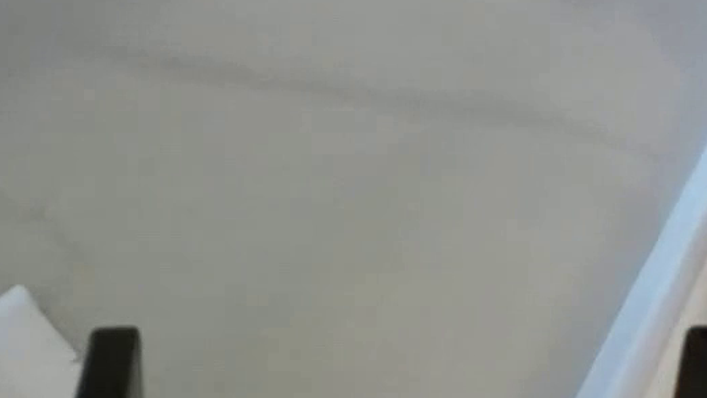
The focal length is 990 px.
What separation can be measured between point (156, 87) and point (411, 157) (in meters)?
0.103

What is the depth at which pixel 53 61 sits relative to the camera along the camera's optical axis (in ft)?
0.866

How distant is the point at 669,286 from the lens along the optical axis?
0.404 meters

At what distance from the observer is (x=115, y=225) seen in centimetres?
25.4

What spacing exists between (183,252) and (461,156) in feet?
0.457

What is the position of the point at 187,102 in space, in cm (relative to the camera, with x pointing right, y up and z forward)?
(-4.9, 2.8, 29.1)

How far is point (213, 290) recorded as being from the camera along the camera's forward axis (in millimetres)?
266

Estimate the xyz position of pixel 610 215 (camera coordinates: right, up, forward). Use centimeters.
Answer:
(10.4, -0.8, 42.5)

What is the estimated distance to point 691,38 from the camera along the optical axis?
56.5 centimetres

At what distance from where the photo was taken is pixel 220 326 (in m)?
0.262

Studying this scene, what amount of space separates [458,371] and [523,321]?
44 millimetres

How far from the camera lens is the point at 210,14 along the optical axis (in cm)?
31.5

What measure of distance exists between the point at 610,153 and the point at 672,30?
0.452 ft

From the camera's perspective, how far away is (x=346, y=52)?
354mm

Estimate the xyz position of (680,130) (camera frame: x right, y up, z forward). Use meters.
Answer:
(0.154, 0.031, 0.503)

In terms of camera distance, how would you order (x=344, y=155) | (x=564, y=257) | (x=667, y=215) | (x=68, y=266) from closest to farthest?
(x=68, y=266) < (x=344, y=155) < (x=564, y=257) < (x=667, y=215)

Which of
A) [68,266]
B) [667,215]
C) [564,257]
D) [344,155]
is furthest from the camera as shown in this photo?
[667,215]

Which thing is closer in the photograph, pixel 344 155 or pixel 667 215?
pixel 344 155

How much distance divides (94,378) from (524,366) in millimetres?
231

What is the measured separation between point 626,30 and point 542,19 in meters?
0.074

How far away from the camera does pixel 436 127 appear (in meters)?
0.369

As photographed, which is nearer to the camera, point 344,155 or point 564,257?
point 344,155
